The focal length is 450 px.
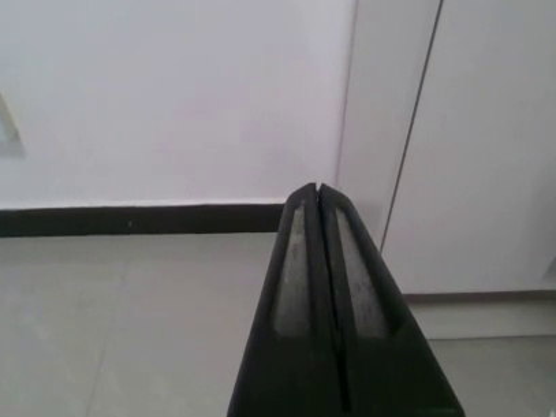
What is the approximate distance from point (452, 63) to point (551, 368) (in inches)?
18.70

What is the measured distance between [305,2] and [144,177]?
31.9cm

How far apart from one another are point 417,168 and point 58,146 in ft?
1.54

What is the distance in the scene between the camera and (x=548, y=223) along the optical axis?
0.45m

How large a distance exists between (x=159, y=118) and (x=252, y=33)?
0.533 ft

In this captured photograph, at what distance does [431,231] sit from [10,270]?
23.16 inches

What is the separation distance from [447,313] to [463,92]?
360 millimetres

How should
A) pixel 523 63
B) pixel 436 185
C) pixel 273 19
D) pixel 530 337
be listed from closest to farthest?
1. pixel 523 63
2. pixel 436 185
3. pixel 273 19
4. pixel 530 337

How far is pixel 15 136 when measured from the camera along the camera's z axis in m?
0.58

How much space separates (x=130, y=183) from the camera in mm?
643

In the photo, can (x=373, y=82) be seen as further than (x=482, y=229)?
No

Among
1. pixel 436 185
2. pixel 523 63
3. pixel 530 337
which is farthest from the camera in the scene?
pixel 530 337

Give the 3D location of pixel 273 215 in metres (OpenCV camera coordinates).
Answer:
(-0.007, 0.010, 0.691)

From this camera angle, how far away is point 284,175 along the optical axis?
649 millimetres

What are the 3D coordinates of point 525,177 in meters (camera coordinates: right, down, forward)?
(0.225, -0.029, 0.402)

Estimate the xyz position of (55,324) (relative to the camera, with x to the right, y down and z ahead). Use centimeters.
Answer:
(-30.1, 15.7, 59.7)

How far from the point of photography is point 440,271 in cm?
48.5

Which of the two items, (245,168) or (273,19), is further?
(245,168)

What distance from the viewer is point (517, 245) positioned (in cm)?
46.8

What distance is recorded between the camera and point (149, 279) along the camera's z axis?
25.46 inches

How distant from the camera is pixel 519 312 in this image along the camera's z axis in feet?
2.02

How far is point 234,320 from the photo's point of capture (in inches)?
23.98

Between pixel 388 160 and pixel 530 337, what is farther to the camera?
pixel 530 337
